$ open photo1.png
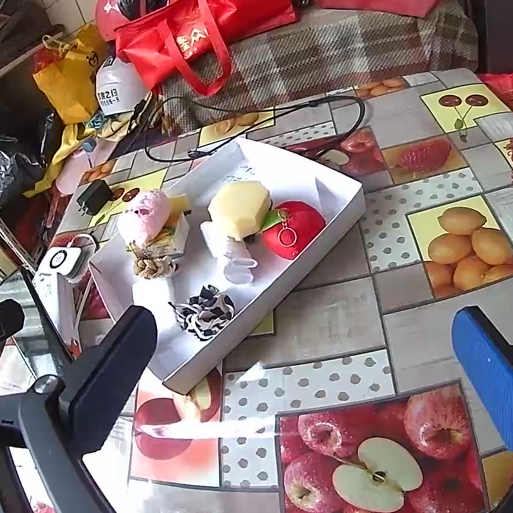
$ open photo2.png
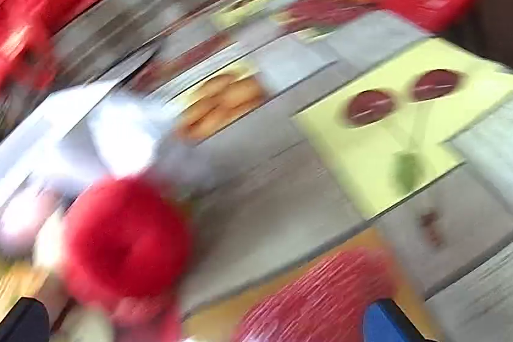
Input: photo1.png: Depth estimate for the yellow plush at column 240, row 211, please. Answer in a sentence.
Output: The yellow plush at column 240, row 211 appears at a camera distance of 14.4 inches.
